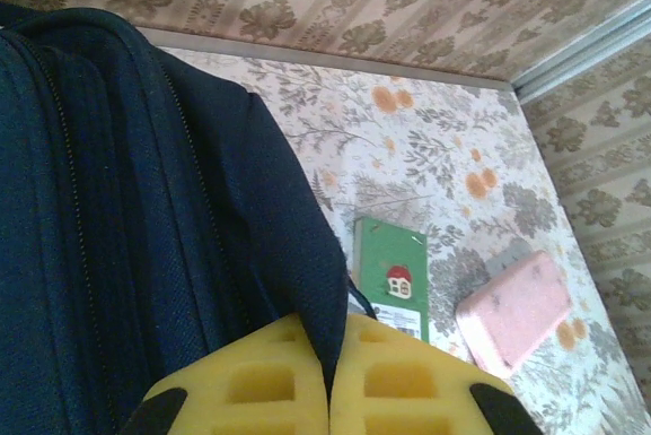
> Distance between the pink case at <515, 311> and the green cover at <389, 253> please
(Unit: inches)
7.2
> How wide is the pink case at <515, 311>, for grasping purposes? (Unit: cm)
9.1
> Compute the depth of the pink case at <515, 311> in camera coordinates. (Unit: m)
0.519
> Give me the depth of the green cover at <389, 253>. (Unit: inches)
18.4
